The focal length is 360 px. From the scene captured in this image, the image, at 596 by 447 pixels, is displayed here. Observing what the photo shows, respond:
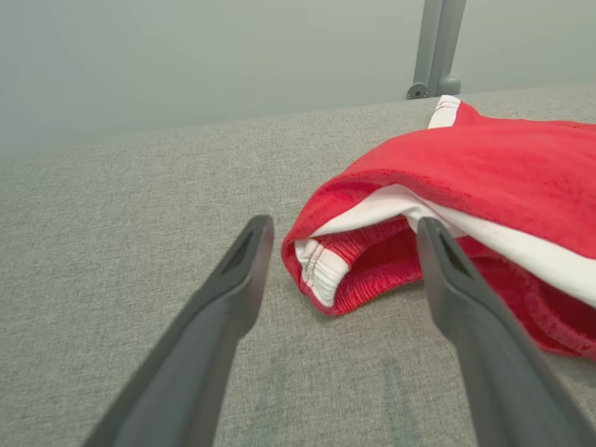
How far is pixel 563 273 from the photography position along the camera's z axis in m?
0.12

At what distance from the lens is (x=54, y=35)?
0.50 m

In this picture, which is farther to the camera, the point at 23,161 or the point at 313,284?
the point at 23,161

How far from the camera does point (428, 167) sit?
0.458 feet

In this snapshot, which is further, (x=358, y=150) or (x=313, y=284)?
(x=358, y=150)

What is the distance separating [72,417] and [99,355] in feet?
0.09

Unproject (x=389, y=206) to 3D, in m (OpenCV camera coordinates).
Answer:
(0.036, -0.007, 0.140)

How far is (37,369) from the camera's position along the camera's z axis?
0.564ft

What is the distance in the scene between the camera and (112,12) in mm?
488

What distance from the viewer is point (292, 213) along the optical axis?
0.730 ft

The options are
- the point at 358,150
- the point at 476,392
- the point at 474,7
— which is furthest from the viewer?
the point at 474,7

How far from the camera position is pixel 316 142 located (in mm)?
282

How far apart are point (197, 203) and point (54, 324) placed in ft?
0.32

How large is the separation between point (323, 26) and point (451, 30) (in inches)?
8.45

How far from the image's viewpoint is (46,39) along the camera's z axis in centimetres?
50.4

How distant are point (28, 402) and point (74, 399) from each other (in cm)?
2.1

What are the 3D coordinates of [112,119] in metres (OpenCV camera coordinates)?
(-0.301, -0.171, 0.598)

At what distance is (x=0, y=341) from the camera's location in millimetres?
184

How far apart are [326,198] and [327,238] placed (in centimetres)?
1.8

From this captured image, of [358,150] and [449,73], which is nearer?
[358,150]

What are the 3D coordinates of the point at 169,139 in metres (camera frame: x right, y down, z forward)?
(-0.110, -0.074, 0.316)

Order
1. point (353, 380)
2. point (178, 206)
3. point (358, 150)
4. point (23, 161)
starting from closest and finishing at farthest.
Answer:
point (353, 380)
point (178, 206)
point (358, 150)
point (23, 161)

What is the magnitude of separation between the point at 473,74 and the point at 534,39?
11.4cm
